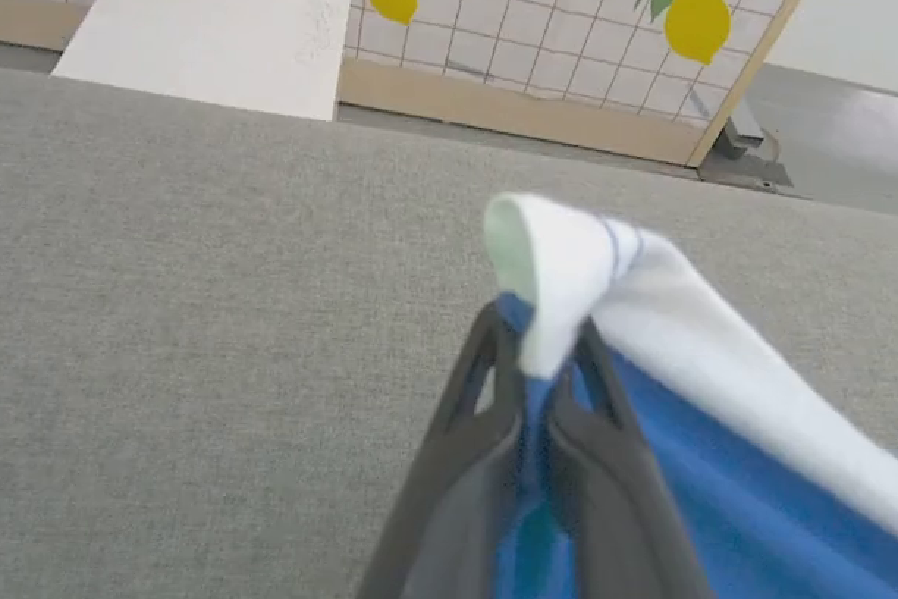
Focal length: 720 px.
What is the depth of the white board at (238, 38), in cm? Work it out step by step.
Real span ≈ 21.8 cm
Edge pixels: (89, 12), (341, 56)
Apparent span = √((341 − 89)² + (56 − 12)²) = 256 px
Distance from the camera = focal length × real span / apparent span = 720 × 21.8 / 256 = 61.3 cm
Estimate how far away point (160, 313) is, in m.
0.206
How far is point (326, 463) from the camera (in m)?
0.189
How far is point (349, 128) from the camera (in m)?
0.299
